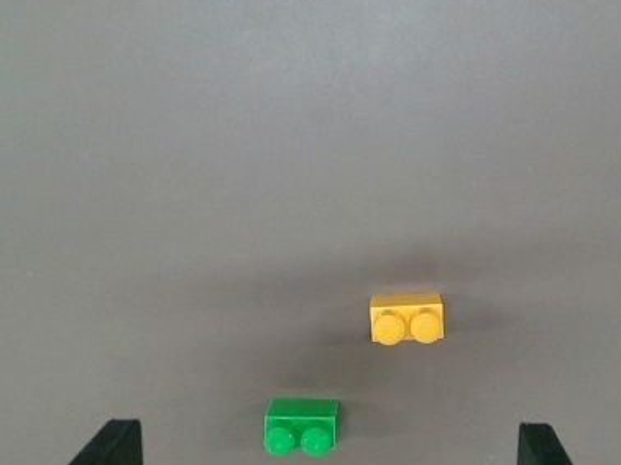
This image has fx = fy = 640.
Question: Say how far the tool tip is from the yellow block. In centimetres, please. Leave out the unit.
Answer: 39.7

